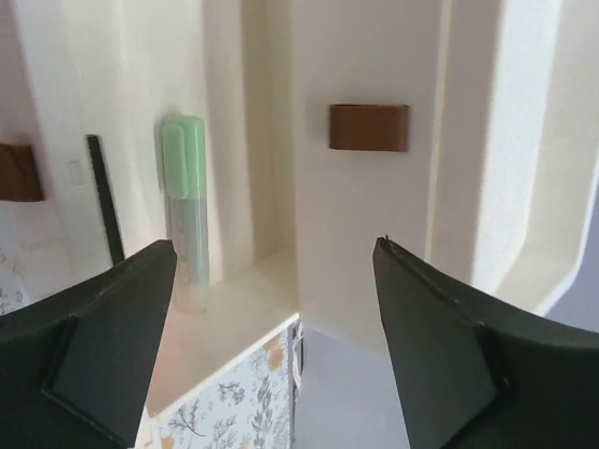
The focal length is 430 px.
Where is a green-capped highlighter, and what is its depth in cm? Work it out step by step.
Location: (182, 212)
Edge pixels: (181, 114), (187, 306)
Apparent size = √((187 - 181)² + (306 - 114)²) = 192 px
True size ≈ 11.7 cm
Distance from the camera = focal length · true size / apparent size = 430 · 11.7 / 192 = 26.2 cm
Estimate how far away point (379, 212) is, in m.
0.22
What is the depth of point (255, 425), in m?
0.51
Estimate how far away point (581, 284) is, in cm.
34.5
